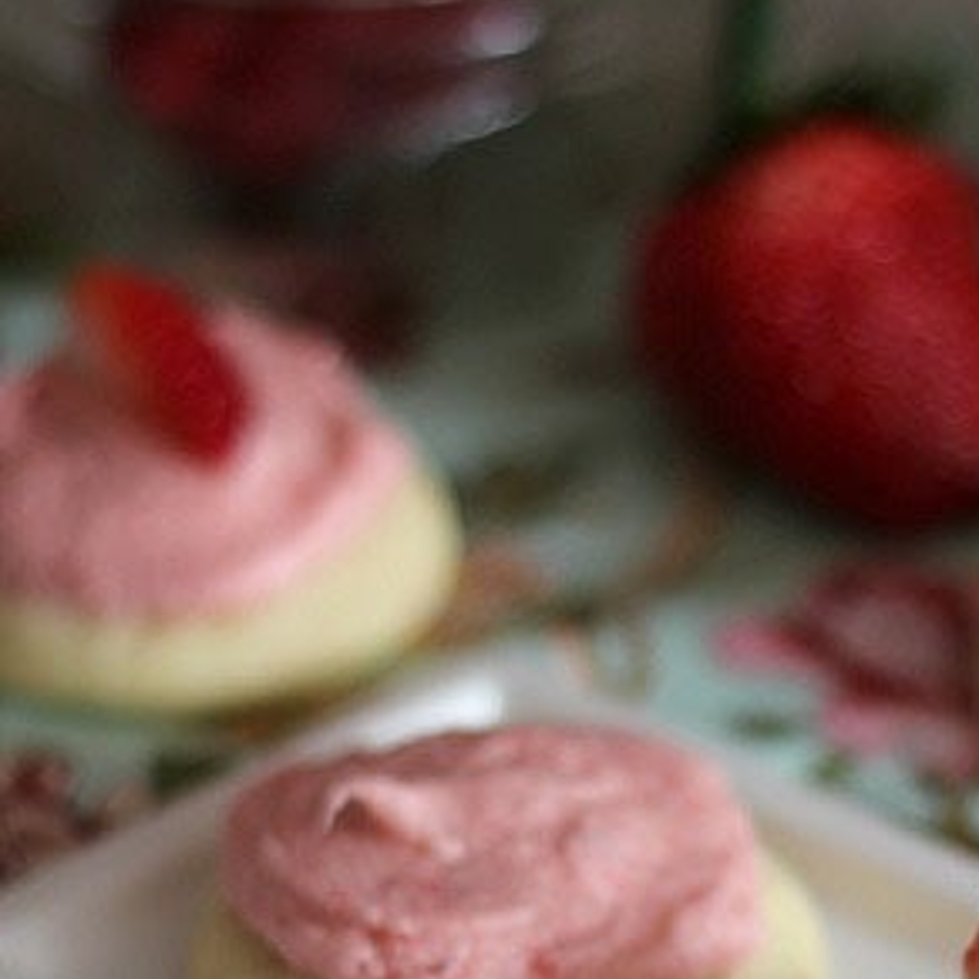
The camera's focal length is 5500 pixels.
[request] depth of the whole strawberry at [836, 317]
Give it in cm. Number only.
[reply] 65.8
